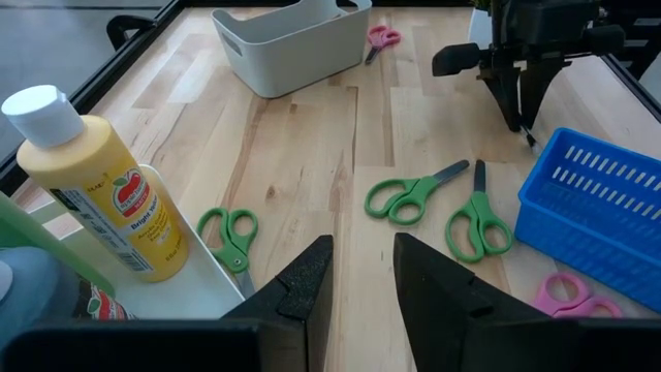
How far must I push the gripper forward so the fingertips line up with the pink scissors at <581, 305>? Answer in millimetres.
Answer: 112
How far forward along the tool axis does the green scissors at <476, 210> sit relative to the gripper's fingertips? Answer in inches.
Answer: 7.5
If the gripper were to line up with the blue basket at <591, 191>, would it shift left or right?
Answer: right
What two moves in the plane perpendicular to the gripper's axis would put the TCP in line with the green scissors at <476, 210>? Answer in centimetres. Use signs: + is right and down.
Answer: [12.4, 7.0]
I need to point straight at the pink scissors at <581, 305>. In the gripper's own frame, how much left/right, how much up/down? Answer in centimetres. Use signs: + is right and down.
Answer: [18.0, 11.5]
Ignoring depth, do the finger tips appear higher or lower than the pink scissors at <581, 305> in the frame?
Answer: higher
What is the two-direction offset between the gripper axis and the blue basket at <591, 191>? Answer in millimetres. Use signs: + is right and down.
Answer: [235, 55]
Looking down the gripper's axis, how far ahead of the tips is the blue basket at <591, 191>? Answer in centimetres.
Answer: 20.0
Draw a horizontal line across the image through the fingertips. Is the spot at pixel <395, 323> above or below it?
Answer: below
